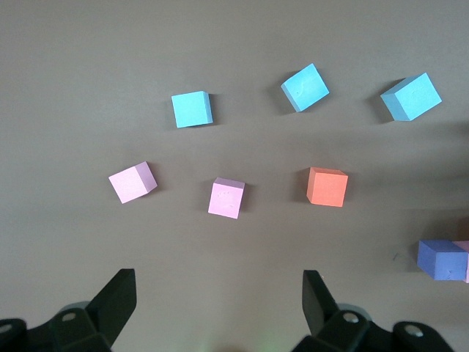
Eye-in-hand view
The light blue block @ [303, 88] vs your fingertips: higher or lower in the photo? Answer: higher
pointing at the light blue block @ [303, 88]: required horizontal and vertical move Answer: right 12.8 centimeters, then up 19.3 centimeters
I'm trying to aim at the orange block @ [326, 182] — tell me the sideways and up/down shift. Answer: right 17.8 centimeters, then up 2.2 centimeters
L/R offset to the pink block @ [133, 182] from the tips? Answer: left 19.7 centimeters
